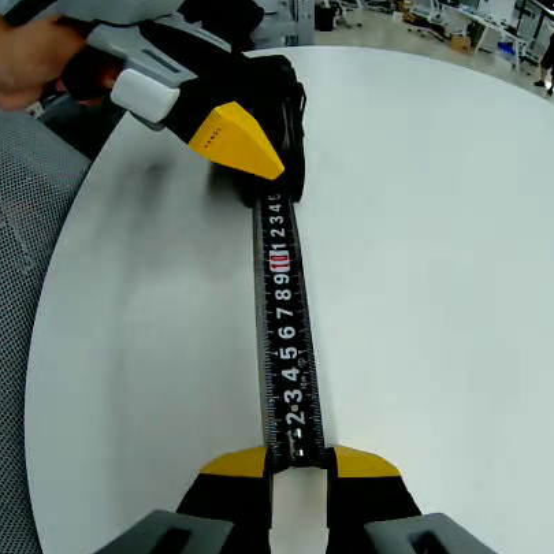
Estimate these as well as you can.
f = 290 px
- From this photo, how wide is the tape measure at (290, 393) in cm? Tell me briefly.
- Something like 2.2 cm.
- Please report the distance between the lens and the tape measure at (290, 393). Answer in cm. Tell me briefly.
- I'd estimate 11.4 cm.
